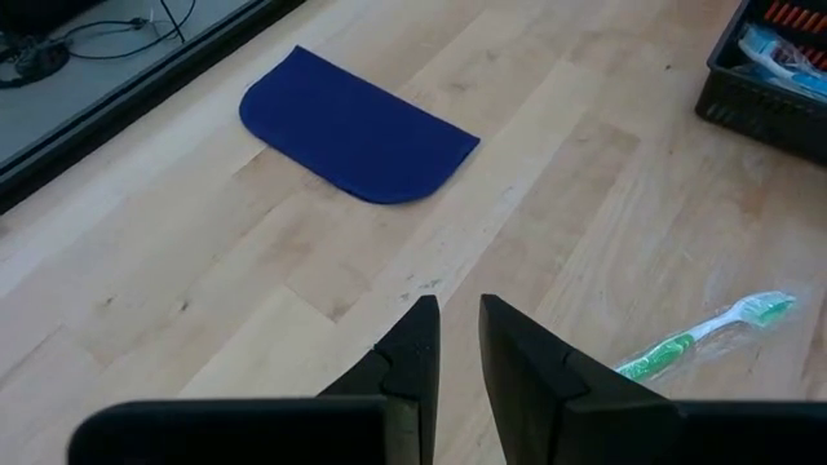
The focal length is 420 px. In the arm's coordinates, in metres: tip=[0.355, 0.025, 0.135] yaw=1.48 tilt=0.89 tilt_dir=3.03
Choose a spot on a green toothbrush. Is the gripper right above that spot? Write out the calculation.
Green toothbrush: pixel (759, 309)
Spot straight below the gripper: (429, 404)
Gap right in the picture: about 0.203 m
Gap up in the picture: about 0.053 m
Picture right, in the arm's axes = (cos(yaw), sin(yaw)) = (cos(1.48), sin(1.48)) = (0.091, 0.996)
Picture up, in the arm's axes = (-sin(yaw), cos(yaw)) = (-0.996, 0.091)
Move = gap right * picture right + gap up * picture up = 0.203 * (0.091, 0.996) + 0.053 * (-0.996, 0.091) = (-0.034, 0.207) m
Target = tip + move = (0.355, 0.025) + (-0.034, 0.207) = (0.321, 0.232) m
Length of the move = sqrt((-0.034)^2 + 0.207^2) = 0.210 m
Lined up (within 0.02 m)? 0.210 >= 0.02, so no
